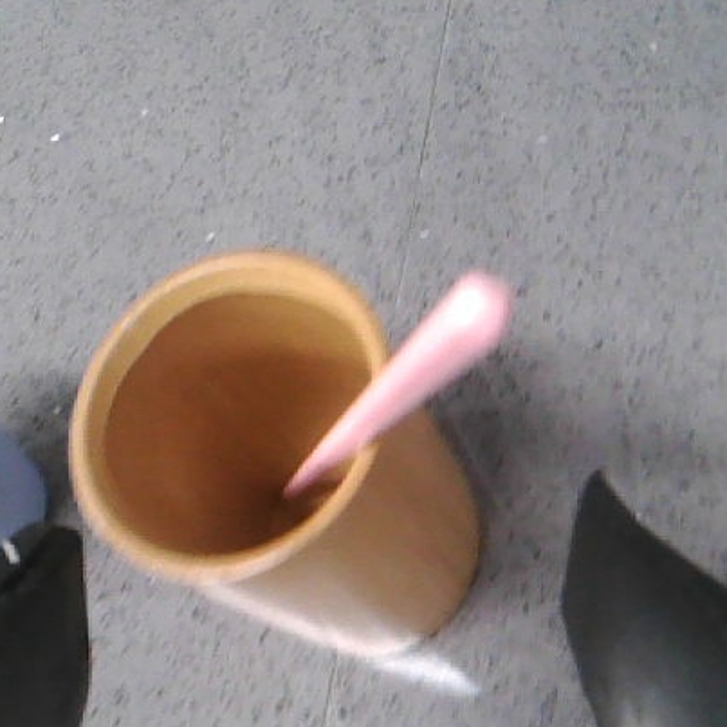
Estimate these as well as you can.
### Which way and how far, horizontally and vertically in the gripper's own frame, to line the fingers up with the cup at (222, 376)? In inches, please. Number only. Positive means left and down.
[+1.1, +1.3]

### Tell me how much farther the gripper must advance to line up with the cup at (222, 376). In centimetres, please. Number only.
14.5

